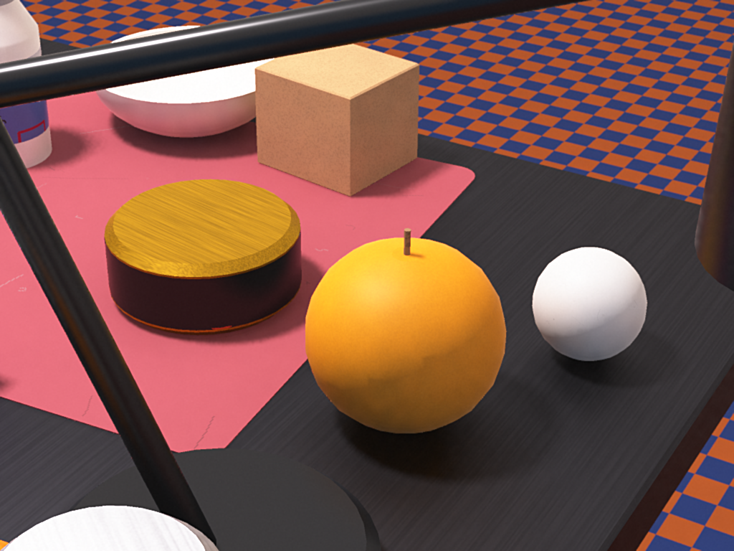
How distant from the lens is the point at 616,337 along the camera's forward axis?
0.588m

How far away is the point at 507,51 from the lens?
2.646m

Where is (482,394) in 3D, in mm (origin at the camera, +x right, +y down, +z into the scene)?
(43, 44, 550)

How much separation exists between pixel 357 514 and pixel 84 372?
0.515 ft

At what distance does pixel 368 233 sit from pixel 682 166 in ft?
5.340

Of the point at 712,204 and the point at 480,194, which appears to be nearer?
the point at 712,204

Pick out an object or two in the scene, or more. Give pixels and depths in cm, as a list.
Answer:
- box (337,115): 71.7 cm

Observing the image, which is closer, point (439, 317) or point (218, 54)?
point (218, 54)

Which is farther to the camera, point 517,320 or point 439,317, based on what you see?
point 517,320

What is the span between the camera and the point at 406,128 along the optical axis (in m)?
0.755

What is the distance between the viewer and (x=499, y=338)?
0.546 metres

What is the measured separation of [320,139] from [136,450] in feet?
0.992

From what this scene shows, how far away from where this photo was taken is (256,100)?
0.748 m

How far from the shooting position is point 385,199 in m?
0.733

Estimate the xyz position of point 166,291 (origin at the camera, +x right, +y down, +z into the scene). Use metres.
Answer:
(-0.083, 0.007, 0.612)

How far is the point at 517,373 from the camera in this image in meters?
0.603

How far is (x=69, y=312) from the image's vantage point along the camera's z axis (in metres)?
0.432

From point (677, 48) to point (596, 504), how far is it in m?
2.239
